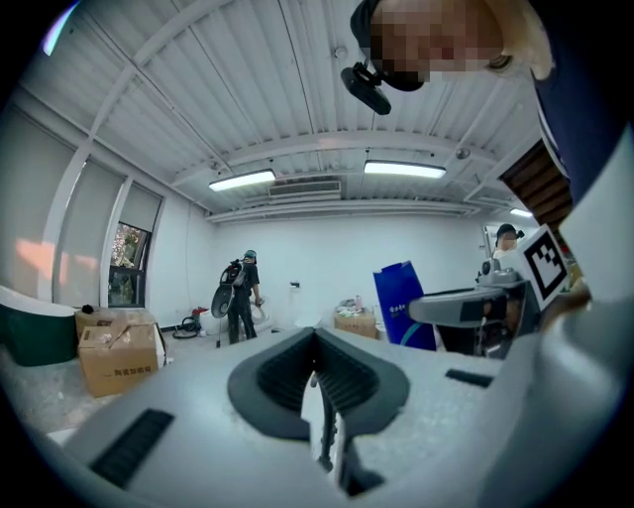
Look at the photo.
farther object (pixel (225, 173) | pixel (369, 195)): Pixel (369, 195)
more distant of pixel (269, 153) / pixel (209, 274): Pixel (209, 274)
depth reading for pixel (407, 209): 2.61 metres
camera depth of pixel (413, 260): 2.60 metres
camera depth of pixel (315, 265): 2.87 metres
